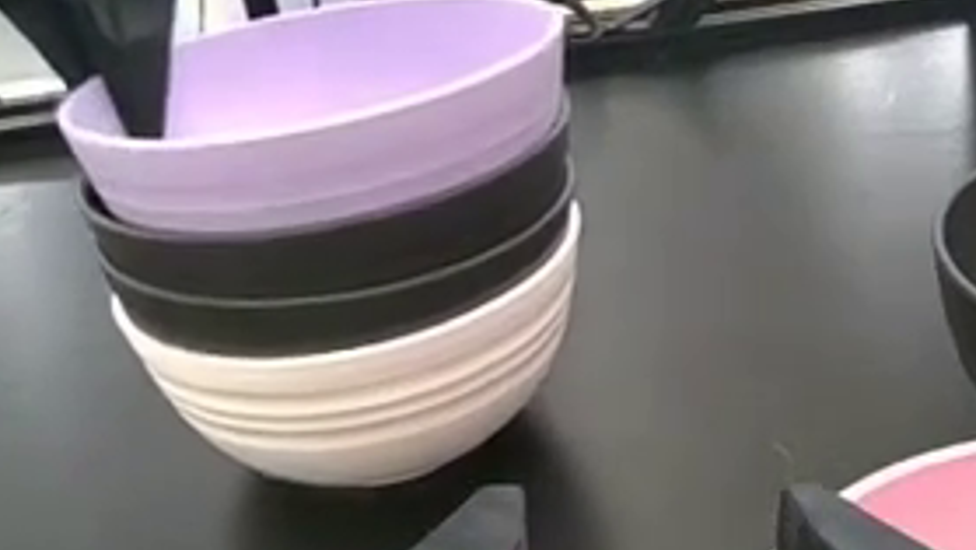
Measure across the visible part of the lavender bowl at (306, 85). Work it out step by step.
True span ~ 13.0 cm
Edges: (77, 160), (563, 72)
Apparent span = sqrt((563 - 77)**2 + (160 - 72)**2) = 494 px
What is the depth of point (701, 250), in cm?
49.5
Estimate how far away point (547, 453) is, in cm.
38.3
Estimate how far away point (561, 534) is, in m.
0.35
